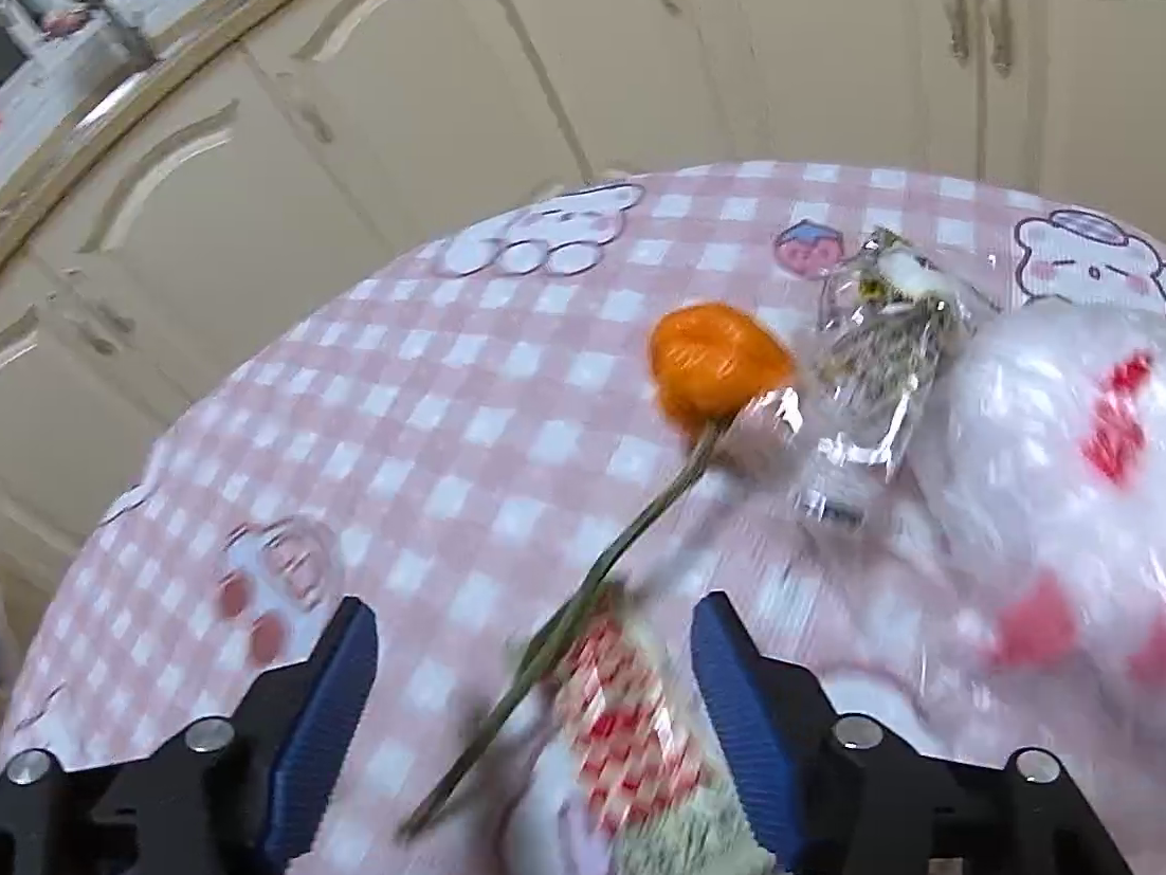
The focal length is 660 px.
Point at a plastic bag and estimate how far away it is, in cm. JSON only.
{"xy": [1086, 512], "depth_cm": 8.2}
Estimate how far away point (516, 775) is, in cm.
13.3
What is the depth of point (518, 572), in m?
0.16
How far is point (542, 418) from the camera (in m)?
0.18
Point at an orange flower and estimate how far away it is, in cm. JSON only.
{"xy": [715, 354], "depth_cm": 12.9}
